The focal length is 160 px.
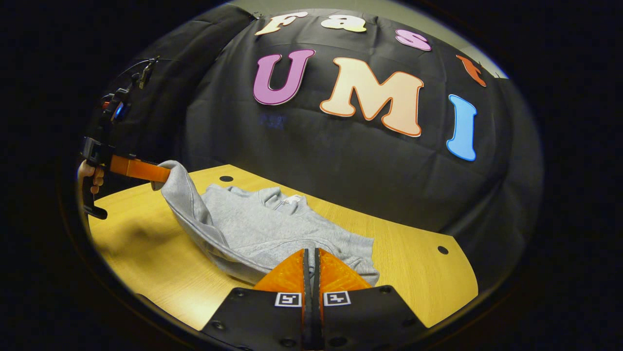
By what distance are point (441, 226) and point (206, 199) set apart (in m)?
0.872

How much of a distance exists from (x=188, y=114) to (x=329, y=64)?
821 mm

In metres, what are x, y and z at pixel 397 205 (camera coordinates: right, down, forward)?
(0.320, 0.111, 0.519)

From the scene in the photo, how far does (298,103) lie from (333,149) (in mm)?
243

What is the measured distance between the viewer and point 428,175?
1.485ft

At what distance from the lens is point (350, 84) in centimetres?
44.9

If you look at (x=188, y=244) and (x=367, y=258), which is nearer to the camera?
(x=188, y=244)

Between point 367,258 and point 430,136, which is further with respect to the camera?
point 430,136

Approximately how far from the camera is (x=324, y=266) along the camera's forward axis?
4.09 inches

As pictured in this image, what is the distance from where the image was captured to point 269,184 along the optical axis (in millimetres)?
636

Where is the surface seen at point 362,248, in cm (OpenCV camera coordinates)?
(12.0, 18.4, 32.3)

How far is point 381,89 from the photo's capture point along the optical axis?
0.423m

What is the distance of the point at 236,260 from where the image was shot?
15.0 centimetres

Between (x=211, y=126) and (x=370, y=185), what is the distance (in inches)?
33.38

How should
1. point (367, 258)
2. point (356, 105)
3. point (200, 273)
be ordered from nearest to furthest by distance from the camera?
point (200, 273)
point (367, 258)
point (356, 105)

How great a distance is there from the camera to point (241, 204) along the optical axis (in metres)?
0.385

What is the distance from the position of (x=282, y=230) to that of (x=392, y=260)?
11.57 inches

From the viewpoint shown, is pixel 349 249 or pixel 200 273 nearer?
pixel 200 273

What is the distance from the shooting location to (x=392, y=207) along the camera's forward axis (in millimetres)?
527

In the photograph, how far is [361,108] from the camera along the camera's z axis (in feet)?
1.526

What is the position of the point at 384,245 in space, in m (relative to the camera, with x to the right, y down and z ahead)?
(0.210, 0.216, 0.381)

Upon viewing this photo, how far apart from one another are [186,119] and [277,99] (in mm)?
613

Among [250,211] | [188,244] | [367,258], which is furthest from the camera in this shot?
[250,211]
